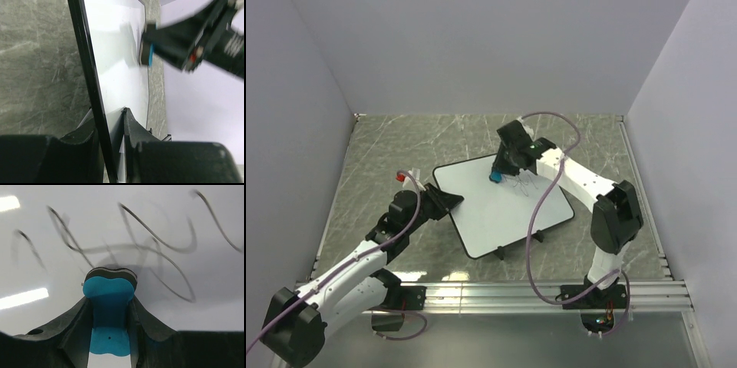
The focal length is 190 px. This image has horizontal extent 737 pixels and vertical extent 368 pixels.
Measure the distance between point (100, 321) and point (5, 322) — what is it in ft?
0.50

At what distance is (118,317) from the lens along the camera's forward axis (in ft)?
0.32

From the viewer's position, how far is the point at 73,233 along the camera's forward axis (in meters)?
0.16

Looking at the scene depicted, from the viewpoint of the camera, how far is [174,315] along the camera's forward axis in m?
0.19

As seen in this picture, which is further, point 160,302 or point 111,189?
point 160,302

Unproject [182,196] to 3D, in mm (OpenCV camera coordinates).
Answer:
(51, -67, 155)

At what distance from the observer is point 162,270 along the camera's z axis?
0.17m

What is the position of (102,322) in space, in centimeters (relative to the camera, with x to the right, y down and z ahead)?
(-1.0, 2.2, 8.9)

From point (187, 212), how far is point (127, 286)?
3.44 inches

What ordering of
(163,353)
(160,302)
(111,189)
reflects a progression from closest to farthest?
(163,353) → (111,189) → (160,302)

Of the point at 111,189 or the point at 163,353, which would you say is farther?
the point at 111,189

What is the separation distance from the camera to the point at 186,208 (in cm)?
15.8

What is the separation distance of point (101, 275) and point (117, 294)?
0.056 feet

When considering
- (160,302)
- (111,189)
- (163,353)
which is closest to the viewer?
(163,353)

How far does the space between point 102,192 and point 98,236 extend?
0.04m

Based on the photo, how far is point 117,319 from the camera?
0.308ft

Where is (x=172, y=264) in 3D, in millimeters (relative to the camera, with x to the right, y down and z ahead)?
(47, -11, 174)

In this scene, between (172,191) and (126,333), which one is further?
(172,191)

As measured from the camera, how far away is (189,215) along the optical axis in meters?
0.16

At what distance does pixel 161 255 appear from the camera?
171 mm

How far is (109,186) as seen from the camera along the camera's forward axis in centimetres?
15.3

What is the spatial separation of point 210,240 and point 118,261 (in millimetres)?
85

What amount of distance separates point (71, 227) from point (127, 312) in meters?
0.09
